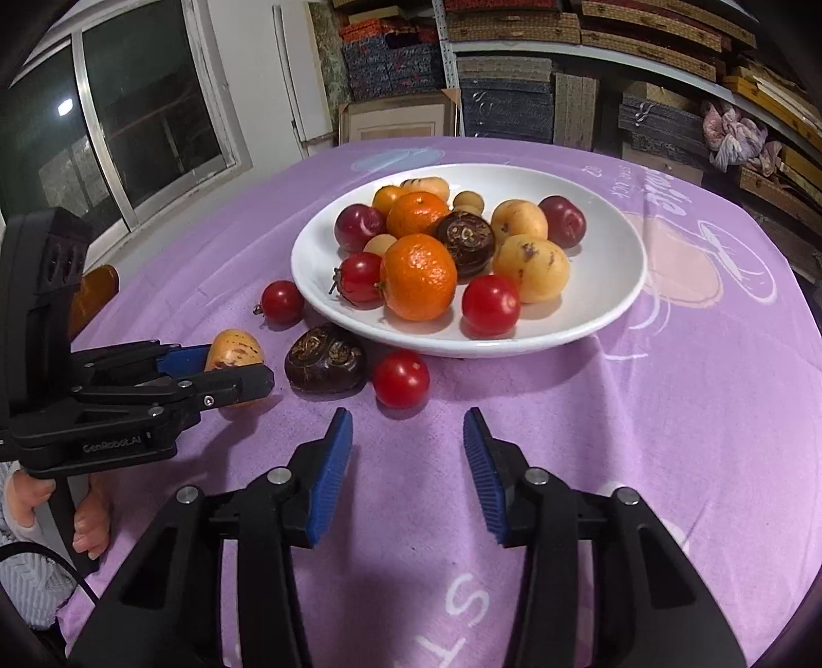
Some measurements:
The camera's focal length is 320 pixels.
Q: Is the cherry tomato located at (400,379) less than 10 millimeters in width?
A: no
Q: Direction in the image for moving the cherry tomato located at (400,379) to the dark brown round fruit located at (463,233)? Answer up or down.
A: up
Q: Going by the picture alone, is the cherry tomato located at (400,379) up or down from the plate located at (609,265)? One word.
A: down
Q: Which way must the cherry tomato located at (400,379) move to reach the plate located at (609,265), left or right?
A: right
